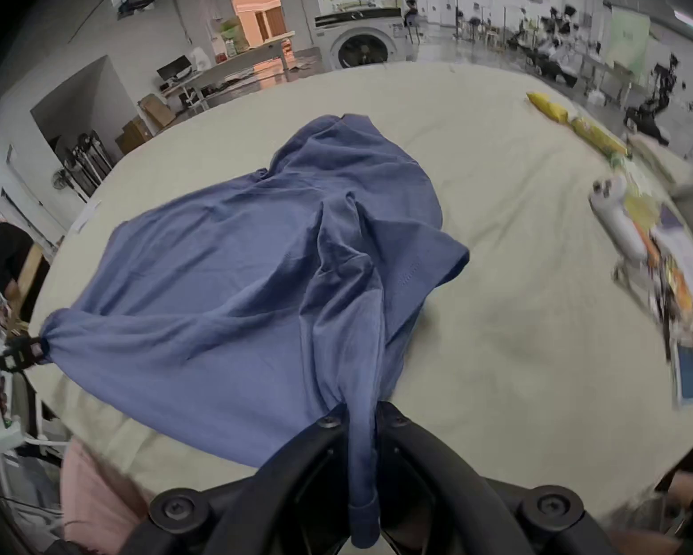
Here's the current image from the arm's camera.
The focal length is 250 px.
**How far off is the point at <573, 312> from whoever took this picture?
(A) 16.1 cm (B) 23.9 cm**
A

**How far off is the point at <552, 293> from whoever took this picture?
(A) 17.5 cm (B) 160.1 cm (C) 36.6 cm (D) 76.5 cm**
A

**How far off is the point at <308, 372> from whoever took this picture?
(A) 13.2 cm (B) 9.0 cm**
A

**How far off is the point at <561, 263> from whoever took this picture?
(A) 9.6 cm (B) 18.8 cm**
B

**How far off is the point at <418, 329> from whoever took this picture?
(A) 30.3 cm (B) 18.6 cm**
B

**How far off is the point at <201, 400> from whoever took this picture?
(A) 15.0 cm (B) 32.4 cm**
A

